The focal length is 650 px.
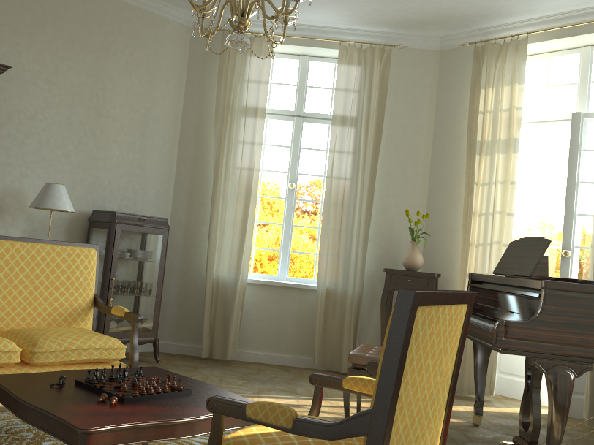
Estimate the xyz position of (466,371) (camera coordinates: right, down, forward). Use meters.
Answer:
(1.58, 1.40, 6.18)

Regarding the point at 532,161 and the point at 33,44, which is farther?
the point at 532,161

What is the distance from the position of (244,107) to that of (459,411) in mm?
3590

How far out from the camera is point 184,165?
271 inches

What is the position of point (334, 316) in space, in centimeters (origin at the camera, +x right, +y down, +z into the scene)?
(38, 96, 669)

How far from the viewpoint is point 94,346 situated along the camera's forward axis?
3.58 m

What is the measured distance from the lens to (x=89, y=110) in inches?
242

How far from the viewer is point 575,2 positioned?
5763 millimetres

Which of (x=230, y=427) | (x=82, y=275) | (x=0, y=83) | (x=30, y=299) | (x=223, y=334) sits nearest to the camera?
(x=230, y=427)

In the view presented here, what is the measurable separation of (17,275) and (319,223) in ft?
12.8

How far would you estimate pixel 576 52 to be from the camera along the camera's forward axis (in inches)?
248

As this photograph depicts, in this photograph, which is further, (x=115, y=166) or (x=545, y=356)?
(x=115, y=166)

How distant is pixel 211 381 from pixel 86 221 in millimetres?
1986

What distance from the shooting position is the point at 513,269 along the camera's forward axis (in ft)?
14.5

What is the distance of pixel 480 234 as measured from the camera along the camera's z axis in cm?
623

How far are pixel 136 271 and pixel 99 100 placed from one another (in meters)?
1.72

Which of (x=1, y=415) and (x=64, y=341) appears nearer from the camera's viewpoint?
(x=64, y=341)

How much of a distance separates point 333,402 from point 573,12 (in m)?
4.06

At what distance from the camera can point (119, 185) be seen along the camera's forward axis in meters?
6.40

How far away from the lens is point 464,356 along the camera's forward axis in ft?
20.3

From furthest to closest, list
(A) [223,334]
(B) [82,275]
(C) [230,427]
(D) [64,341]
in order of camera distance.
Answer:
(A) [223,334]
(B) [82,275]
(D) [64,341]
(C) [230,427]

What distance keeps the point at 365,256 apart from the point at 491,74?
216 cm

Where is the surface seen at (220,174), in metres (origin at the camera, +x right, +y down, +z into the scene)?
(-0.79, -0.50, 6.70)
